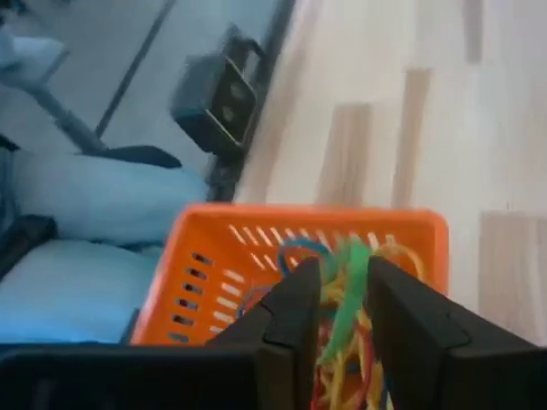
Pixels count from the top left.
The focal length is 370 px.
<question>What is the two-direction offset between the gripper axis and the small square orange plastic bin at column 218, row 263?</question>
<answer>left: 0.055 metres; down: 0.032 metres</answer>
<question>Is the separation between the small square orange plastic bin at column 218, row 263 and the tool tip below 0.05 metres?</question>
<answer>no</answer>
